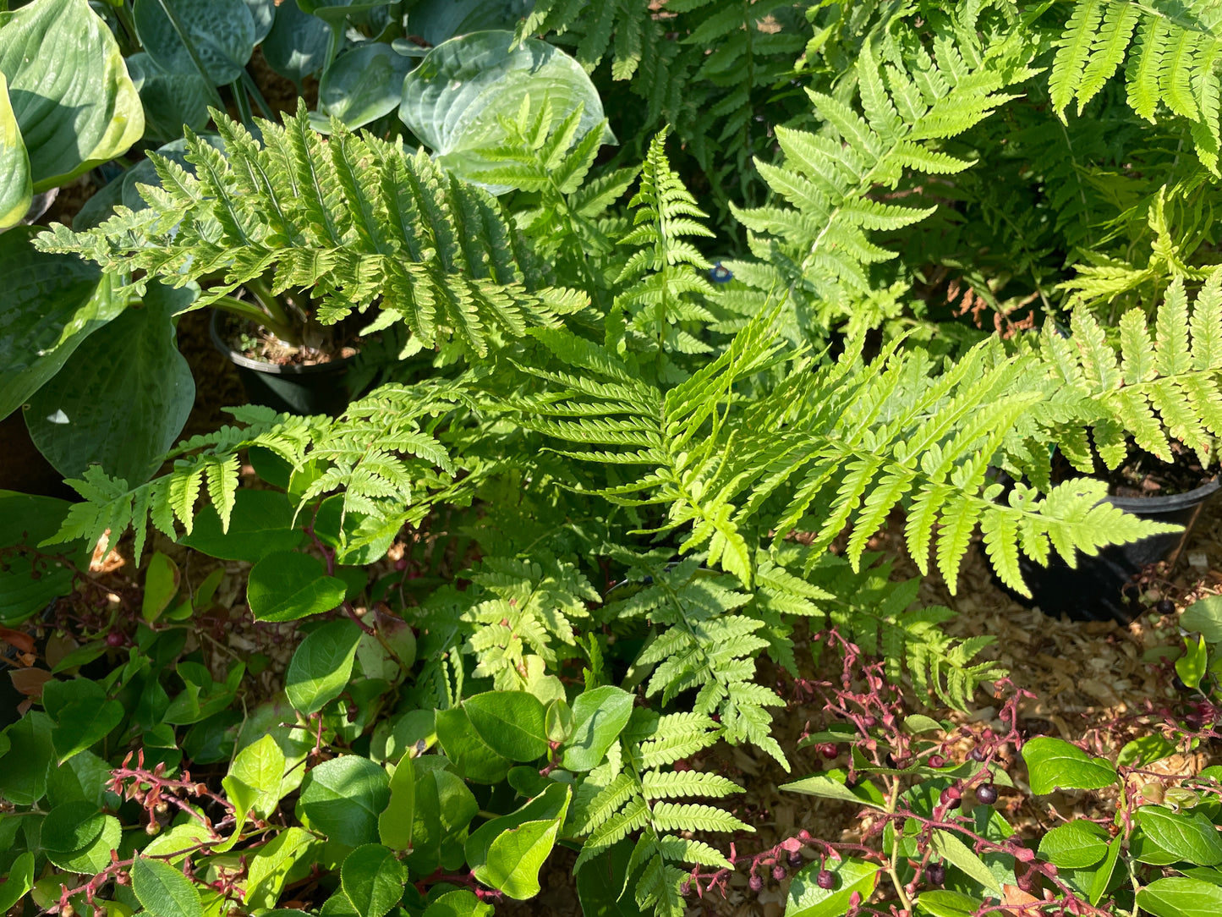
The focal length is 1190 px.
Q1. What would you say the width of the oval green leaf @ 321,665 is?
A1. 4.1 cm

